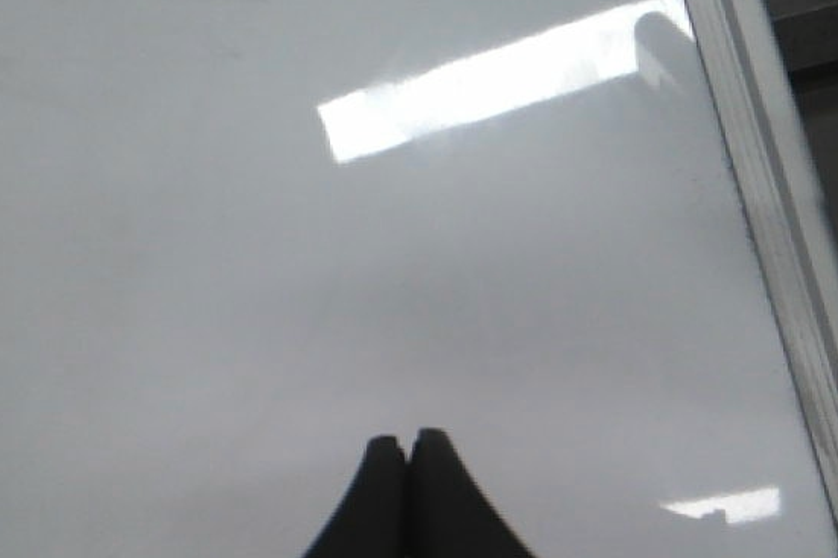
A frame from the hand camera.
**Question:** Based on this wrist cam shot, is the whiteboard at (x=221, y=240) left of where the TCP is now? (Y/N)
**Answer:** Y

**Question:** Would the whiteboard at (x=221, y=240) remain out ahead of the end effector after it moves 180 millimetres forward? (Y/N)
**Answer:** N

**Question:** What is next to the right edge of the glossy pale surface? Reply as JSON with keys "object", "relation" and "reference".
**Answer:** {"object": "grey frame strip", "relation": "next to", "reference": "glossy pale surface"}

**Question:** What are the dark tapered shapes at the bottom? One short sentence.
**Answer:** They are the gripper's fingers.

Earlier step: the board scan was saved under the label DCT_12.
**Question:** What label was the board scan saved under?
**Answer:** DCT_12

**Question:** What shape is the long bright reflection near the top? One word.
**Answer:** Rectangular

